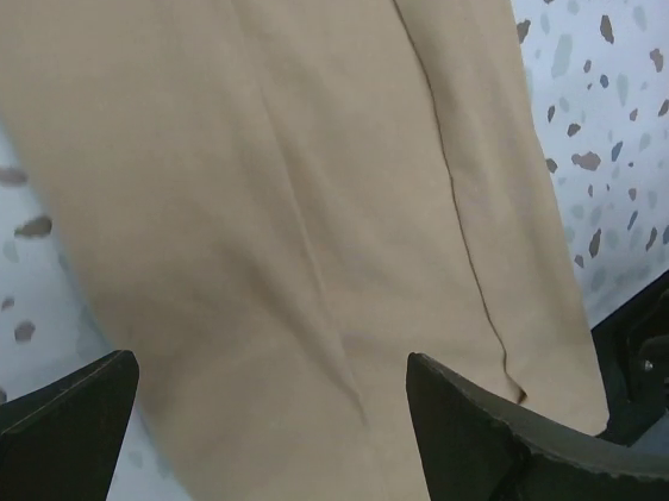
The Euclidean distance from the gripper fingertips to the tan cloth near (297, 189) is ten centimetres.
